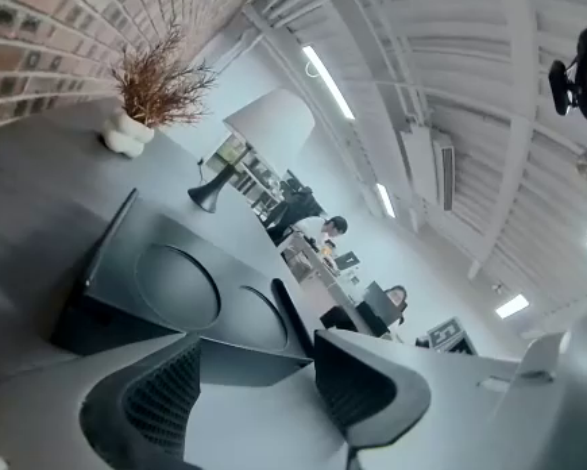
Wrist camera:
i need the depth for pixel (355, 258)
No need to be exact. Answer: 7 feet
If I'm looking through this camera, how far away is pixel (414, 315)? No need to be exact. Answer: 12 feet
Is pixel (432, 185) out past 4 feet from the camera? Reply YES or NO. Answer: YES
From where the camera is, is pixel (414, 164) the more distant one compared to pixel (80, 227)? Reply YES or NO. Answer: YES
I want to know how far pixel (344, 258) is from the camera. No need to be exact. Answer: 6 feet
